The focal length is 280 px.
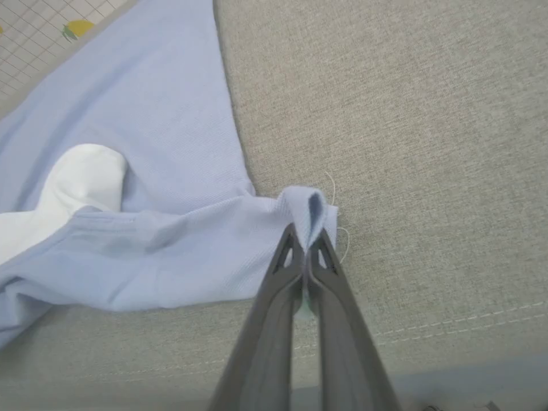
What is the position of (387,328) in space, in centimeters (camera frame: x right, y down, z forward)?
(5.7, 6.2, 13.7)

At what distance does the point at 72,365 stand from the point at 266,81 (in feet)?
0.873

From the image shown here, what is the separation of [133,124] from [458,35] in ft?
0.825

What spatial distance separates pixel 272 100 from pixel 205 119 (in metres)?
0.054

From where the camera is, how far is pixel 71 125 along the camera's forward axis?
306 millimetres

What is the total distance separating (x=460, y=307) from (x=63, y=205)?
26.4cm

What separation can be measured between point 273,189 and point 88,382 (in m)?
0.209

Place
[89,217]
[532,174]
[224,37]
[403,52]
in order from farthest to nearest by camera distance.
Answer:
[224,37] → [89,217] → [403,52] → [532,174]

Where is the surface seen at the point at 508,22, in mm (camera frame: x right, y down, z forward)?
(129, -101, 141)

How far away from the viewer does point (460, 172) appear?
0.438ft

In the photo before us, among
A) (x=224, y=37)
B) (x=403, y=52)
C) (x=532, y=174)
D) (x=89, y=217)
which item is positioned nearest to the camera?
(x=532, y=174)

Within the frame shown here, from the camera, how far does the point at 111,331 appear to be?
0.217m

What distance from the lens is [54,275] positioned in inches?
7.62

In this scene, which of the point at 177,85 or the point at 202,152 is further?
the point at 177,85

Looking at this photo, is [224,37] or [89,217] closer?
[89,217]

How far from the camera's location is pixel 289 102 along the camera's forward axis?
0.607ft

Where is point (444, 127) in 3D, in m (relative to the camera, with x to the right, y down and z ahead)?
(0.090, -0.041, 0.142)

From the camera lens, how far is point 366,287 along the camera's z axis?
0.143 metres

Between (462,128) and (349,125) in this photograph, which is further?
(349,125)

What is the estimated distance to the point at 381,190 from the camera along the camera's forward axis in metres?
0.148

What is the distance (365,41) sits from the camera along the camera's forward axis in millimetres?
174

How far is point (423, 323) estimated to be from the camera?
0.130 metres

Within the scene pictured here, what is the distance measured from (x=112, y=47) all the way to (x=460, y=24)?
0.330 meters
